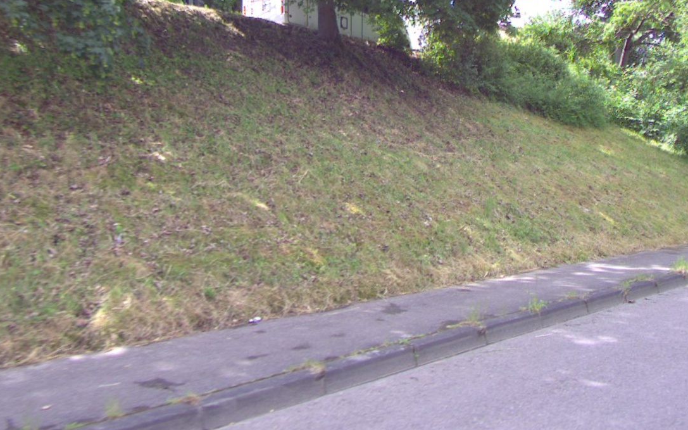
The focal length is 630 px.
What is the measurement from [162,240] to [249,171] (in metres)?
2.74

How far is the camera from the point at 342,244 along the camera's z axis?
25.0 feet

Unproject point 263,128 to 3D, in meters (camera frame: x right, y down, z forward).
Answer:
(-1.37, -1.40, 10.51)

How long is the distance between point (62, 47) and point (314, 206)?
364 cm

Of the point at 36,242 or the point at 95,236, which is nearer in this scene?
the point at 36,242

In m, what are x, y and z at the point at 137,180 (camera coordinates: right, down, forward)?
(-2.49, -0.39, 7.37)

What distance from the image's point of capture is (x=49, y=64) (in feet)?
31.1

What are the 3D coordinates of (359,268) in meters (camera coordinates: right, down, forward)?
(0.17, 0.60, 7.37)

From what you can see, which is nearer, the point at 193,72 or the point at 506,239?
the point at 506,239

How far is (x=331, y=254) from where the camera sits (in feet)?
24.2

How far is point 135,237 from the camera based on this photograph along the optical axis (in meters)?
6.23

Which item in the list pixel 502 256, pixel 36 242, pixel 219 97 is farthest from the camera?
pixel 219 97

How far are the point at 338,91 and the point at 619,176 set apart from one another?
7494mm

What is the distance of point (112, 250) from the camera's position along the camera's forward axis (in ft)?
19.4

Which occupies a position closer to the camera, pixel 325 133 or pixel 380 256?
pixel 380 256

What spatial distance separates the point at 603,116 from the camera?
22.6 meters

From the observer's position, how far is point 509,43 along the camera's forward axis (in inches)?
904

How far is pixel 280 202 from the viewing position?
816 cm

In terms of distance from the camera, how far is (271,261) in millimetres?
6746

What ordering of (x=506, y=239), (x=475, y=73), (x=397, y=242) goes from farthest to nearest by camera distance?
(x=475, y=73), (x=506, y=239), (x=397, y=242)

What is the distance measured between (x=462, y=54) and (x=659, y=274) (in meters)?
13.5

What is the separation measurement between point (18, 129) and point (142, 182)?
186 cm

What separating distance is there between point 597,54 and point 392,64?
13.3 meters
